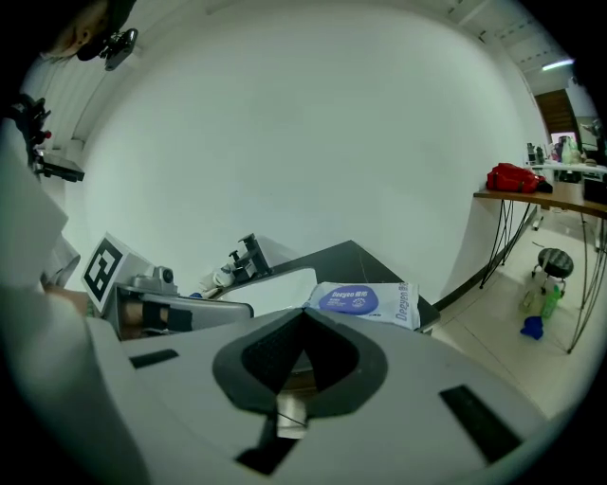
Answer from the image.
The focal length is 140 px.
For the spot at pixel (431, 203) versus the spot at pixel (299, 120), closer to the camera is the spot at pixel (299, 120).
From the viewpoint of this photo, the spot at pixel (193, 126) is 47 cm away.
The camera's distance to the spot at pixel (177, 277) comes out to 64 cm.
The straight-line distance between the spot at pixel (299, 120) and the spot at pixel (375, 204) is 48 cm.
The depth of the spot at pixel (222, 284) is 58 cm.
